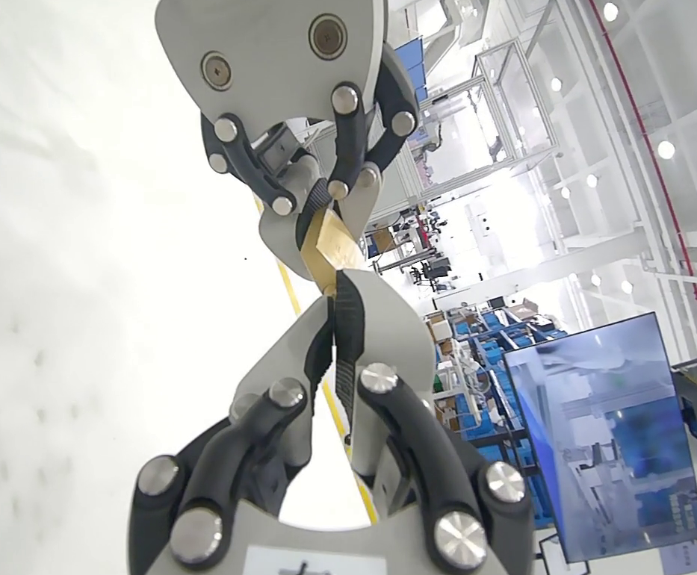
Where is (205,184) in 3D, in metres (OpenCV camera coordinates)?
(-0.154, -0.114, 0.379)

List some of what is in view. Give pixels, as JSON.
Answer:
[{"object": "padlock", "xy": [332, 246]}]

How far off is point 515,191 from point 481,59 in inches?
156.85

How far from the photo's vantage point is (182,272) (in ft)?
0.999

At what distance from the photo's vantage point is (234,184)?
1.441ft

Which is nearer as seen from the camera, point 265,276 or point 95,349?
point 95,349

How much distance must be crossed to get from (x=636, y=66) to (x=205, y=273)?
6003mm

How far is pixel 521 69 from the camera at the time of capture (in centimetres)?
310.4

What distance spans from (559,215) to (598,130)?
4.763 ft

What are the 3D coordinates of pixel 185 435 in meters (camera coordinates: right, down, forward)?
(-0.119, 0.110, 0.251)

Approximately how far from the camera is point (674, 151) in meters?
4.224

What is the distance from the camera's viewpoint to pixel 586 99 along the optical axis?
5.298 meters

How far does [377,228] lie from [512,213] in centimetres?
381.9

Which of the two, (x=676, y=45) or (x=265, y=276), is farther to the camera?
(x=676, y=45)

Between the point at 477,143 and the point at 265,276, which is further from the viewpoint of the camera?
the point at 477,143

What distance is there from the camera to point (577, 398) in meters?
2.056

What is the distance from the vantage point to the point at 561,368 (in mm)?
2059

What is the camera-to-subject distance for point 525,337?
4.575 m
